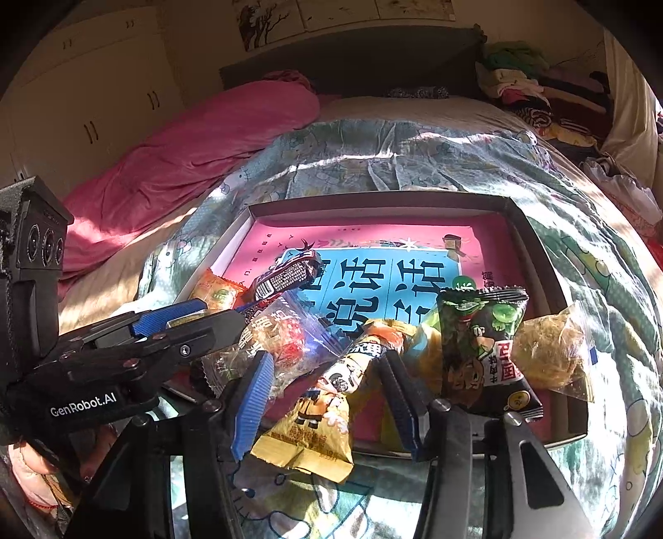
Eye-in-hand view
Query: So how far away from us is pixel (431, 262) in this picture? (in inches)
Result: 8.0
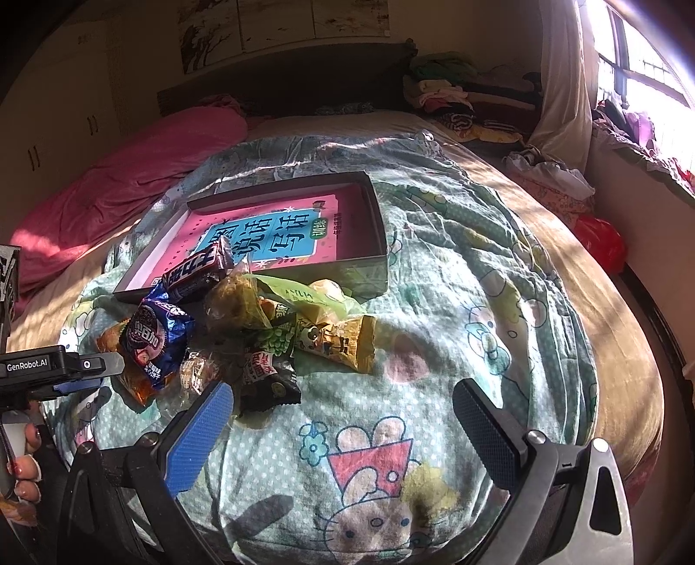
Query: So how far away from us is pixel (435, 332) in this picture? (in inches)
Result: 7.3
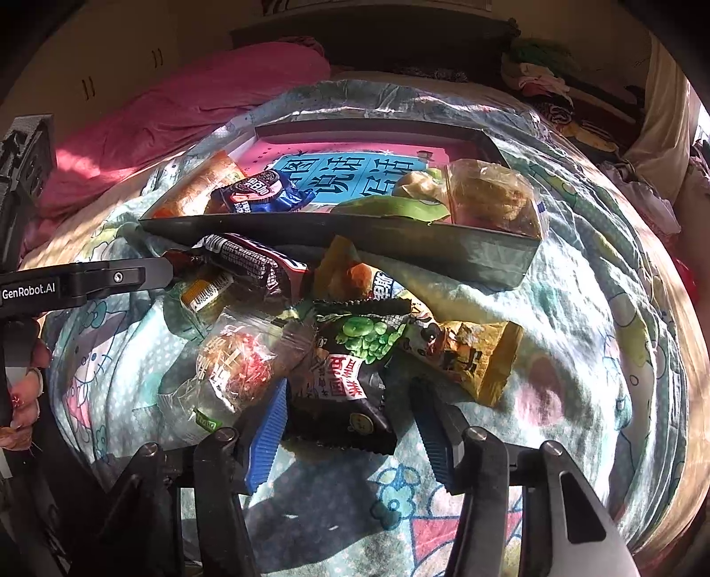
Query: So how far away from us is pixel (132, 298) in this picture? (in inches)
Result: 6.3
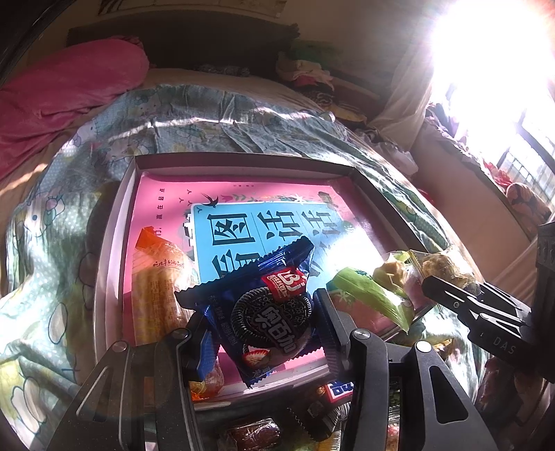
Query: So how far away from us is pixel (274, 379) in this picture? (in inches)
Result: 4.5
